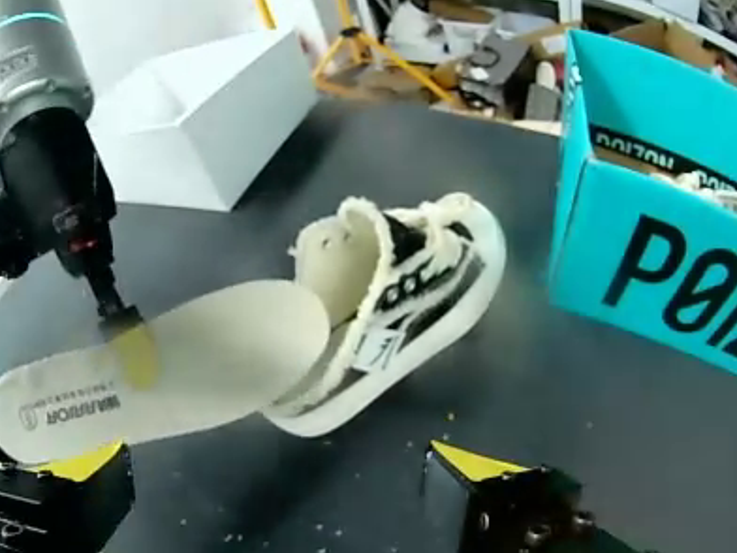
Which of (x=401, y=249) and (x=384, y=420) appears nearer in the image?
(x=401, y=249)

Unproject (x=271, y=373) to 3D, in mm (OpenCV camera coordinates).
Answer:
(-57, 57, 226)

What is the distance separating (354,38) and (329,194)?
1966 millimetres

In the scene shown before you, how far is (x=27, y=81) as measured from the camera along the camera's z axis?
0.512ft

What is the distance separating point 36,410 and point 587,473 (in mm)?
387

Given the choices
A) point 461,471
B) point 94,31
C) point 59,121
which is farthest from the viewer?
point 94,31

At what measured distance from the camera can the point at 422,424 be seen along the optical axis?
0.289m

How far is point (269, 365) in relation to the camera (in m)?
0.225

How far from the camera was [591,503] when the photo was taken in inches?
8.95

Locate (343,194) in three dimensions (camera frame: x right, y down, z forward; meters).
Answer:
(-0.028, -0.097, 0.469)

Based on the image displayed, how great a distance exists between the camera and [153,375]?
0.665ft

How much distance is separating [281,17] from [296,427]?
2468 millimetres

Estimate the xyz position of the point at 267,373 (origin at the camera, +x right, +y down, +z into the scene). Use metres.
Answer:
(-0.059, 0.057, 0.225)

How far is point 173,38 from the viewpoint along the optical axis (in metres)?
1.522

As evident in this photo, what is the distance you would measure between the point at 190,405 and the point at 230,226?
302 millimetres

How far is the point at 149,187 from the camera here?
0.504m

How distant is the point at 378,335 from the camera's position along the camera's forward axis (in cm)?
26.8

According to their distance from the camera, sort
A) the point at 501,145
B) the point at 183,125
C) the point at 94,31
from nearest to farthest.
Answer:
the point at 183,125 < the point at 501,145 < the point at 94,31

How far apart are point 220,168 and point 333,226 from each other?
0.806 feet

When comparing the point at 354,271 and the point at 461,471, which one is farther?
the point at 354,271

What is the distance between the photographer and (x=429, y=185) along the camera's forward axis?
45.6 centimetres

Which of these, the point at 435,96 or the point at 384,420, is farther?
the point at 435,96

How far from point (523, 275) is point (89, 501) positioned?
14.43 inches
